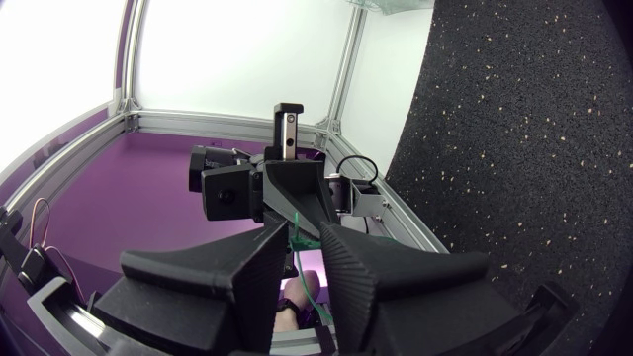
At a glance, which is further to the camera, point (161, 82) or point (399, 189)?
point (161, 82)

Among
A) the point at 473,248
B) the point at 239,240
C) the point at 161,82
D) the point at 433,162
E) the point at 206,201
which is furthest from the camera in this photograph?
the point at 161,82

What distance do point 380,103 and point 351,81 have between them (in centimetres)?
20.7

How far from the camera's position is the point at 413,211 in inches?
15.41

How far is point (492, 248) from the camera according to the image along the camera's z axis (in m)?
0.22

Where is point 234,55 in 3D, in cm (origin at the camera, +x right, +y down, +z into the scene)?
(-23.3, -35.7, 63.6)

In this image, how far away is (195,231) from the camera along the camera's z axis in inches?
58.69

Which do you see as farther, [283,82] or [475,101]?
[283,82]

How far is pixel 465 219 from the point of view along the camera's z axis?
0.905ft

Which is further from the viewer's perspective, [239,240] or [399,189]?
[399,189]

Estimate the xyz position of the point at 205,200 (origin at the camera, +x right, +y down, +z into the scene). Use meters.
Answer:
(-0.092, 0.030, 0.187)

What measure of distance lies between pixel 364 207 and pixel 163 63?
29.27 inches

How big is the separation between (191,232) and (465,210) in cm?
168.6

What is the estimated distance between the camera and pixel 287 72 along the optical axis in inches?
27.66

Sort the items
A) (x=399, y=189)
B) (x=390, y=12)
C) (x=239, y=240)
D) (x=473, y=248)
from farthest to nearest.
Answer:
(x=390, y=12) > (x=399, y=189) > (x=473, y=248) > (x=239, y=240)

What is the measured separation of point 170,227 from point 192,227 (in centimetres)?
17.8

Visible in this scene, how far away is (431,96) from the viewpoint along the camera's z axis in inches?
14.22

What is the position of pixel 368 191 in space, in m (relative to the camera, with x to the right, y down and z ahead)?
(0.130, 0.052, 0.464)

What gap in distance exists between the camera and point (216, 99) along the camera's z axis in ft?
2.25

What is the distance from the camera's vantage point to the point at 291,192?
17.4 cm

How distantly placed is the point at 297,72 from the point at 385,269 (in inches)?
29.49

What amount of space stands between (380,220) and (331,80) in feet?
1.68

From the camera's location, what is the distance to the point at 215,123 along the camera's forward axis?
0.68 metres
